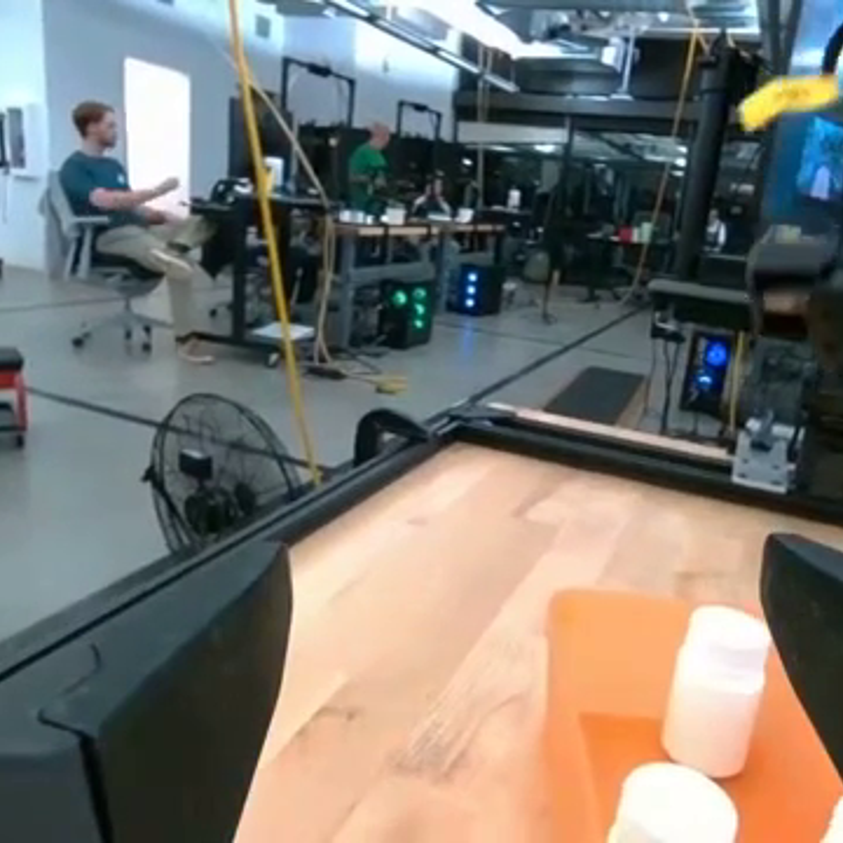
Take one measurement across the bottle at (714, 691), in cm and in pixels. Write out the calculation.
True span ≈ 3.9 cm
Edges: (674, 681), (760, 703)
Apparent span = √((760 - 674)² + (703 - 681)²) = 89 px
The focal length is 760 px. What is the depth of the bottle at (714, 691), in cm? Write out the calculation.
Distance = focal length · true span / apparent span = 760 · 3.9 / 89 = 33.3 cm
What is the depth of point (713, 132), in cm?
128.5
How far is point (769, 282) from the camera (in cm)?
31.2
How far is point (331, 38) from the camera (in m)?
5.217
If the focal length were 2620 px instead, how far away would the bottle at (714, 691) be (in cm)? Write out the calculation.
Distance = focal length · true span / apparent span = 2620 · 3.9 / 89 = 114.8 cm
